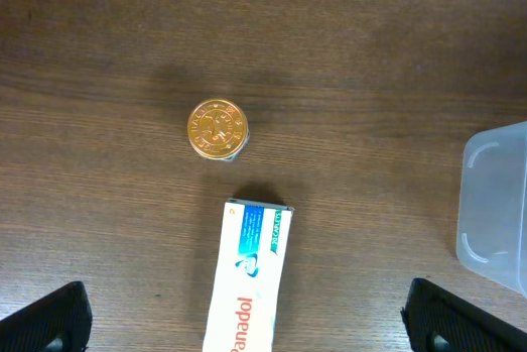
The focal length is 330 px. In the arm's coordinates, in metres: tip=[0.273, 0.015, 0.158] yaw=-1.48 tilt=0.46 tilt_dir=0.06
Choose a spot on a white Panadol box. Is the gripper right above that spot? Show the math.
White Panadol box: pixel (240, 332)
Going straight down, the gripper lands at: (246, 232)
Error right in the image ~ -0.003 m
Error up in the image ~ -0.071 m
Image right, in the arm's axes = (cos(yaw), sin(yaw)) = (cos(-1.48), sin(-1.48)) = (0.091, -0.996)
Image up, in the arm's axes = (-sin(yaw), cos(yaw)) = (0.996, 0.091)
Move = error right * image right + error up * image up = -0.003 * (0.091, -0.996) + (-0.071) * (0.996, 0.091) = (-0.071, -0.003) m
New position = tip + move = (0.273, 0.015) + (-0.071, -0.003) = (0.202, 0.012) m
Length of the move = sqrt((-0.071)**2 + (-0.003)**2) = 0.071 m
Lined up (within 0.02 m)? 0.071 >= 0.02, so no
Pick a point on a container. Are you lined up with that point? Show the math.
Container: pixel (515, 216)
Going straight down, the gripper lands at: (246, 232)
Error right in the image ~ 0.164 m
Error up in the image ~ 0.016 m
Image right, in the arm's axes = (cos(yaw), sin(yaw)) = (cos(-1.48), sin(-1.48)) = (0.091, -0.996)
Image up, in the arm's axes = (-sin(yaw), cos(yaw)) = (0.996, 0.091)
Move = error right * image right + error up * image up = 0.164 * (0.091, -0.996) + 0.016 * (0.996, 0.091) = (0.031, -0.162) m
New position = tip + move = (0.273, 0.015) + (0.031, -0.162) = (0.304, -0.147) m
Length of the move = sqrt(0.031**2 + (-0.162)**2) = 0.165 m
Lined up (within 0.02 m)? 0.165 >= 0.02, so no
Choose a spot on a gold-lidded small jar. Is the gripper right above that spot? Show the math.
Gold-lidded small jar: pixel (217, 124)
Going straight down, the gripper lands at: (246, 232)
Error right in the image ~ -0.020 m
Error up in the image ~ 0.072 m
Image right, in the arm's axes = (cos(yaw), sin(yaw)) = (cos(-1.48), sin(-1.48)) = (0.091, -0.996)
Image up, in the arm's axes = (-sin(yaw), cos(yaw)) = (0.996, 0.091)
Move = error right * image right + error up * image up = -0.020 * (0.091, -0.996) + 0.072 * (0.996, 0.091) = (0.070, 0.026) m
New position = tip + move = (0.273, 0.015) + (0.070, 0.026) = (0.343, 0.041) m
Length of the move = sqrt(0.070**2 + 0.026**2) = 0.075 m
Lined up (within 0.02 m)? 0.075 >= 0.02, so no
